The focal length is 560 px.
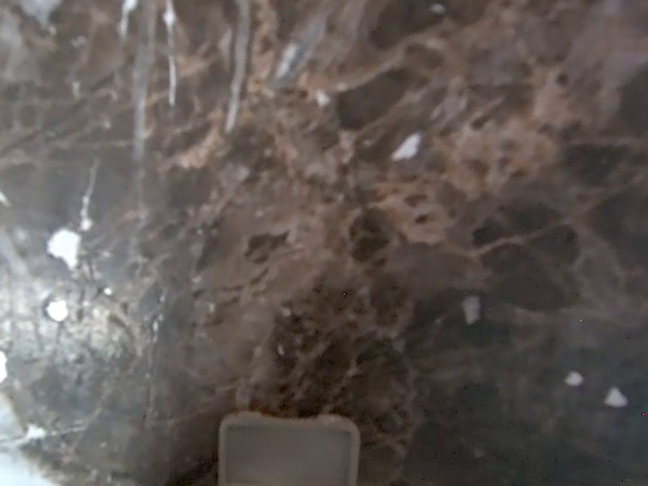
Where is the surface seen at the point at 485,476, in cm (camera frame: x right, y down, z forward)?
(2.8, 3.9, 10.3)

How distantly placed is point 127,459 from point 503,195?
76 millimetres

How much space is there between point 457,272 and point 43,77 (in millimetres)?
70

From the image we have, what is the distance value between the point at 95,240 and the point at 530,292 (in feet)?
0.232

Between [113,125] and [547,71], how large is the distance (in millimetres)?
65

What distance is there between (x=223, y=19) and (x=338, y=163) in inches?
1.03

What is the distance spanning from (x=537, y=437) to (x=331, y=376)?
0.122 feet

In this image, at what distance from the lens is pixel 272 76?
0.084 meters

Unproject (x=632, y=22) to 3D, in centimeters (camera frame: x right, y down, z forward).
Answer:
(4.2, -2.9, 8.7)

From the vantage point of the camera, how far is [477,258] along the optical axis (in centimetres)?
9.4

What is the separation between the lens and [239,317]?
92 mm

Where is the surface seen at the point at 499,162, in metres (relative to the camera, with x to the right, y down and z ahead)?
(0.026, -0.011, 0.090)

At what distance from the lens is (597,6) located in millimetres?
86

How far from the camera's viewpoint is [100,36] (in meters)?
0.079

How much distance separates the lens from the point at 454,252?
0.304ft

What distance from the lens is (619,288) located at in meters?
0.097

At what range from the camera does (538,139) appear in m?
0.090

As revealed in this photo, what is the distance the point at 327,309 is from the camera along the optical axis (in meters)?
0.093

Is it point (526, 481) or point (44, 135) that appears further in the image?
point (526, 481)
